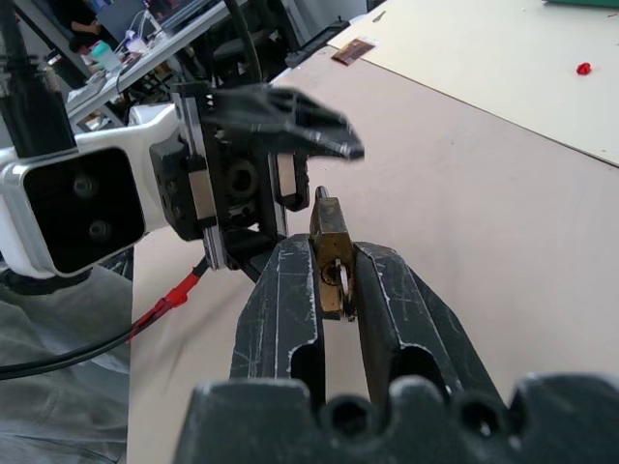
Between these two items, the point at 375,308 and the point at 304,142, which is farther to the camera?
the point at 304,142

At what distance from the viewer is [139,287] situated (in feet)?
1.351

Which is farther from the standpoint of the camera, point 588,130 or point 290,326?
point 588,130

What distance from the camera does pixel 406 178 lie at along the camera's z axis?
0.324m

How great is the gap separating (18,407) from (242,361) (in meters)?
0.661

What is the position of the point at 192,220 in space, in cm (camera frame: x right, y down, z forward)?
(-4.6, -0.3, 15.9)

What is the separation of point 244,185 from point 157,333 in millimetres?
234

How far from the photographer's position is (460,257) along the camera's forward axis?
24.9 centimetres

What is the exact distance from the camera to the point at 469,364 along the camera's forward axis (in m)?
0.061

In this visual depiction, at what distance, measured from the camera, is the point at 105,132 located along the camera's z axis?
156 millimetres

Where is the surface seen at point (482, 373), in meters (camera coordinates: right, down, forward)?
(0.028, 0.023, 0.060)

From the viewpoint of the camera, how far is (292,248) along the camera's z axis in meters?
0.089

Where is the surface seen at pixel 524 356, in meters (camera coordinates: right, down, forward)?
(0.112, 0.065, 0.194)

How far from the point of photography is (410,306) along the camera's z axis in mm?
68

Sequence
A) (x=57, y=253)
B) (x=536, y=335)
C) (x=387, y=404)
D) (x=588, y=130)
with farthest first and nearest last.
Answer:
(x=588, y=130), (x=536, y=335), (x=57, y=253), (x=387, y=404)

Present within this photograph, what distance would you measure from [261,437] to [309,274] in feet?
0.112

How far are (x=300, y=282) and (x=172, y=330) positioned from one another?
0.298 meters

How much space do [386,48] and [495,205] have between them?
1.150 ft

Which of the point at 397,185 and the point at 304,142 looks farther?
the point at 397,185

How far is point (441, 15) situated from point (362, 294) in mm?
559

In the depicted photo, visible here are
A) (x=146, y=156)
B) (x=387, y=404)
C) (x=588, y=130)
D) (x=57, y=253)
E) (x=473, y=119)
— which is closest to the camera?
(x=387, y=404)

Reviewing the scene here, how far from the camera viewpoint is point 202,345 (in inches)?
12.10

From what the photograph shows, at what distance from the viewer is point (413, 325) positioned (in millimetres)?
65
